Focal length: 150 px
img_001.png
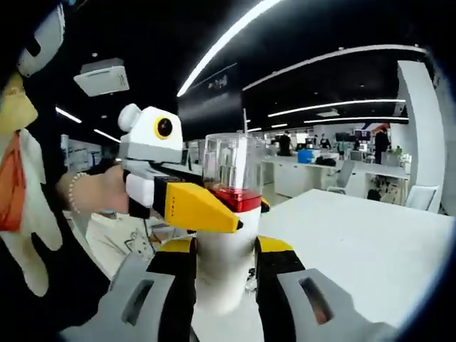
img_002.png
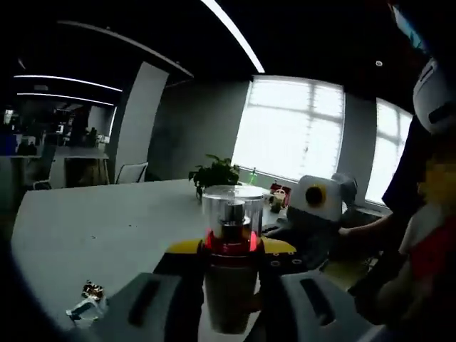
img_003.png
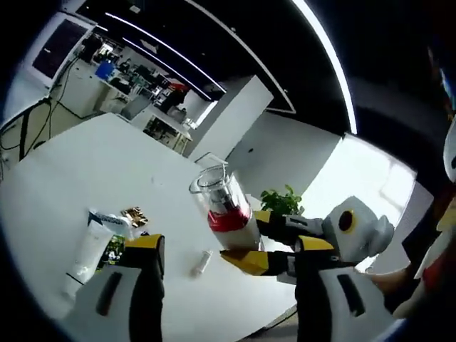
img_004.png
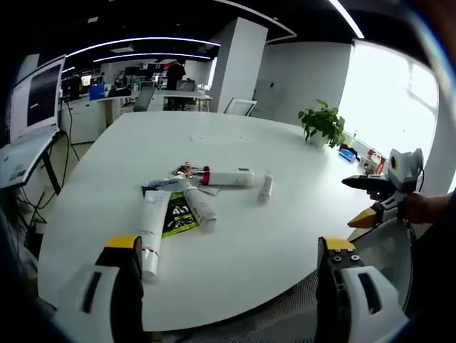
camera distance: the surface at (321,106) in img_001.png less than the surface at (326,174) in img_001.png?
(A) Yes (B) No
B
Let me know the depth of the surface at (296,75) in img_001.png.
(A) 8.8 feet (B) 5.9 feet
A
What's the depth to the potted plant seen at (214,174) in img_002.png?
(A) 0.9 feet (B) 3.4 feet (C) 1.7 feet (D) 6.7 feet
B
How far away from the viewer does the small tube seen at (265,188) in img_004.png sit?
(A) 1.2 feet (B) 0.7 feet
A
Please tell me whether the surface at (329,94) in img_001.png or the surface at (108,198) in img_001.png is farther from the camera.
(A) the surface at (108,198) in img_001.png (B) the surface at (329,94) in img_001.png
B
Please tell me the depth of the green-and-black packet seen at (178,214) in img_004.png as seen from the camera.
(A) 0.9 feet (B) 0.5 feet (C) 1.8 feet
A
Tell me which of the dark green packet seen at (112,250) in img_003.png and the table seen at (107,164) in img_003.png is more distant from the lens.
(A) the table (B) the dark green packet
A
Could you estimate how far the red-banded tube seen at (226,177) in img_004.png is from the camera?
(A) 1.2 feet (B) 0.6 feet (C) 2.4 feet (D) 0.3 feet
A
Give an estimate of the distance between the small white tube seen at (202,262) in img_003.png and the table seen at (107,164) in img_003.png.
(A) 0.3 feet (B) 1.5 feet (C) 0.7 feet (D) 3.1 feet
B
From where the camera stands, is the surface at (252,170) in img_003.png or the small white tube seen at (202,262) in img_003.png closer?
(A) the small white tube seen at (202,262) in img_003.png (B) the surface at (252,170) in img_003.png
A
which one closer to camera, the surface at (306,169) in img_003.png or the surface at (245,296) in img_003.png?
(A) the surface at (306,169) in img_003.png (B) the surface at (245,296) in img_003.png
B
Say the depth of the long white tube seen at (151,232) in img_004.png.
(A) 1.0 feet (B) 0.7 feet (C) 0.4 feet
B
